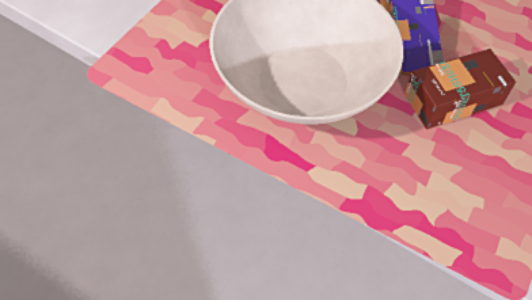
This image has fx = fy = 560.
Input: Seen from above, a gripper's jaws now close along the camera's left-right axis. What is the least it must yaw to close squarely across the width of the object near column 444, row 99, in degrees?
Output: 70°
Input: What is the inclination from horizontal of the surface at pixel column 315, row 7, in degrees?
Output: 54°
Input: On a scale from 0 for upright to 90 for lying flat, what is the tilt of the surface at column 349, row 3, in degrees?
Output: 29°
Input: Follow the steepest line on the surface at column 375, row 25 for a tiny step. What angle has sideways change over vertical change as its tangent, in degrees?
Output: 30°
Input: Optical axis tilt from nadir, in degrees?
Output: 31°
